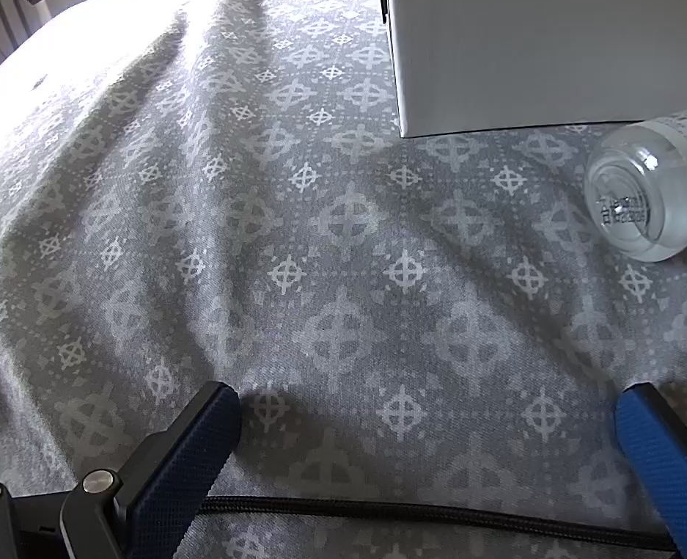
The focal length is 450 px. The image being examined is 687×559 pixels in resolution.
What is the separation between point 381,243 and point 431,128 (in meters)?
0.054

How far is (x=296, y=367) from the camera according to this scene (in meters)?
0.116

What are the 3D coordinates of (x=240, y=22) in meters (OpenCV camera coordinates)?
(-0.074, -0.165, 0.256)

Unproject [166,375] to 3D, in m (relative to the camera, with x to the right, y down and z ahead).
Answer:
(-0.051, 0.027, 0.120)

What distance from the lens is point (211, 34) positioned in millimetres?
248

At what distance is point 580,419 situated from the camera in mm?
92

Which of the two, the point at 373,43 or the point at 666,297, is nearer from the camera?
the point at 666,297

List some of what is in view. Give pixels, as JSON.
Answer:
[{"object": "black cable", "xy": [416, 517]}]

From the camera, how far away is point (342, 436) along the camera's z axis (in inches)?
4.05

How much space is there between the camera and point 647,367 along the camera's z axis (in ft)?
0.310

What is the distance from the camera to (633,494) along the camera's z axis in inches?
3.08

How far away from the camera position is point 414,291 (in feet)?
0.400

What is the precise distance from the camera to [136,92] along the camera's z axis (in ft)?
0.708

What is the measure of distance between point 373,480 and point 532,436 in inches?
1.49

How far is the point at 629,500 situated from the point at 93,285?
17.1 cm

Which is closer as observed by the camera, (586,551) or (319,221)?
(586,551)

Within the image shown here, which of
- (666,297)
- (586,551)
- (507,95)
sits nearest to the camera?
(586,551)

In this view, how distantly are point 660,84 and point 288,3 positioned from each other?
0.244 meters
